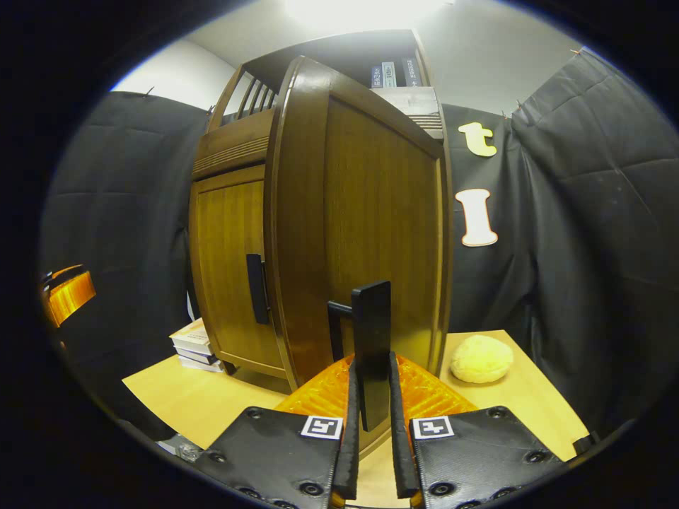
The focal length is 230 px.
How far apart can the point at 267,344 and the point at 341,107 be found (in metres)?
0.474

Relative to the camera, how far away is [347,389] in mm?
90

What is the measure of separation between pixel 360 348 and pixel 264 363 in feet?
1.486

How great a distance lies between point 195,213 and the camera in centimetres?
43.3

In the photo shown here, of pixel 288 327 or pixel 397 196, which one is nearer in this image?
pixel 288 327

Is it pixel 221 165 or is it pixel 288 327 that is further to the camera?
pixel 221 165

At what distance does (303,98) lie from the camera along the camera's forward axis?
122mm

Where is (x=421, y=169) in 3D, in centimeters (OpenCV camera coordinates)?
(10.3, -12.7, 26.2)

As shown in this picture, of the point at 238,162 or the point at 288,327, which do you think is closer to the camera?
the point at 288,327

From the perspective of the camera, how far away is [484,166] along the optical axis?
2.979ft

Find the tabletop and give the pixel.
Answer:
(205, 399)

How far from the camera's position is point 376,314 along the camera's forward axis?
11.8 centimetres

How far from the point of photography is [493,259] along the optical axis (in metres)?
0.919

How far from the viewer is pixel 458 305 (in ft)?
3.289

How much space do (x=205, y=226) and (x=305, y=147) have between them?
0.403m

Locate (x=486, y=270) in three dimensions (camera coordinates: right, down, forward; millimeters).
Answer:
(710, 86, 937)

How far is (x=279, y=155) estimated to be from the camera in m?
0.120

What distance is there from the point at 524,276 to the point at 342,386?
109.3 centimetres
